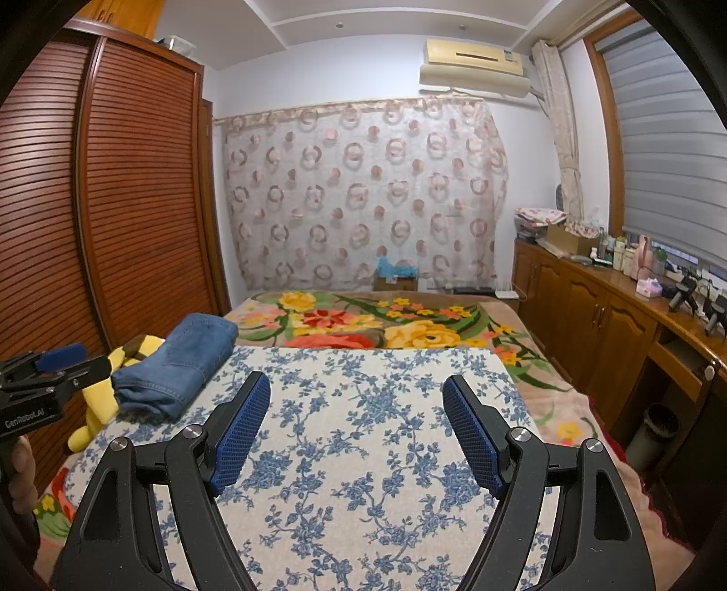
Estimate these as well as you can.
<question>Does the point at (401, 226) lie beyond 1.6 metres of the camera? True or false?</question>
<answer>True</answer>
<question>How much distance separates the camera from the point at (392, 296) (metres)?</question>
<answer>1.540 metres</answer>
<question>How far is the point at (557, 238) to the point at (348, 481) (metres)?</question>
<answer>1.844 metres</answer>
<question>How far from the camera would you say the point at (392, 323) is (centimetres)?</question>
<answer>125.4 centimetres</answer>
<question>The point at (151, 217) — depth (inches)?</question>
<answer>35.1 inches</answer>
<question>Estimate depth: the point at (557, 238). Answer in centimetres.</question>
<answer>143.1 centimetres</answer>
